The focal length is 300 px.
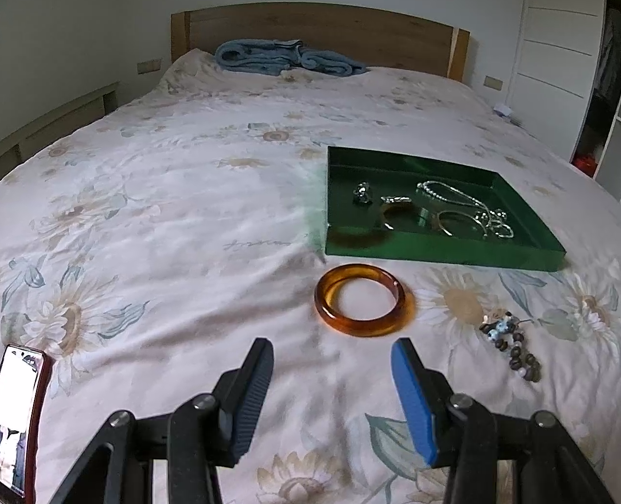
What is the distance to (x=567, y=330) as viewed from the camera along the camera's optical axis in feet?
0.69

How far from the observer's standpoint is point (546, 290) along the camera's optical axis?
0.840ft

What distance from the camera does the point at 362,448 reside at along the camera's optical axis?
6.01 inches

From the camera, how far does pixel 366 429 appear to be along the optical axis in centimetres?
16.2

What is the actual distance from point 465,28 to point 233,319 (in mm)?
2231

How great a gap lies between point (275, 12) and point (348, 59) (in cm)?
57.3

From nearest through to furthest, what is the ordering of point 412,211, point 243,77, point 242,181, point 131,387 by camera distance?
point 131,387
point 412,211
point 242,181
point 243,77

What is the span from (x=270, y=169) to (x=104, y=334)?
0.32 metres

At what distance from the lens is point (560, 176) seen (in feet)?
1.92

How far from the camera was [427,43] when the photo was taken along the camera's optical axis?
4.711 ft

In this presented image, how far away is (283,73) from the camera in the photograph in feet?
4.10

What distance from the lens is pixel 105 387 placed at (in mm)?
166

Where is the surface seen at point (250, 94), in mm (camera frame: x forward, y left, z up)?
(1004, 234, 594)

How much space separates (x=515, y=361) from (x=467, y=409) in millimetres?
174

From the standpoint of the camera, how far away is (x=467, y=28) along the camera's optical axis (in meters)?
1.38

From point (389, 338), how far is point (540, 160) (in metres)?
0.84

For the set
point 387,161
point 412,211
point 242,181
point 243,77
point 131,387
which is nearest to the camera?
point 131,387

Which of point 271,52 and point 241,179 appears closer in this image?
point 241,179

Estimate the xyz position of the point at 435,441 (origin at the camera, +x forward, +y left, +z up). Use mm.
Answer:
(60, -31, -48)

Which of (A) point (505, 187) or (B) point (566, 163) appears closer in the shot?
(A) point (505, 187)

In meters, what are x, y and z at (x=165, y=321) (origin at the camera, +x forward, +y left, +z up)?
(0.214, 0.116, -0.054)

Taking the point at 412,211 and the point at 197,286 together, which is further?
the point at 412,211

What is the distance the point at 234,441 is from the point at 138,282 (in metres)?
0.23
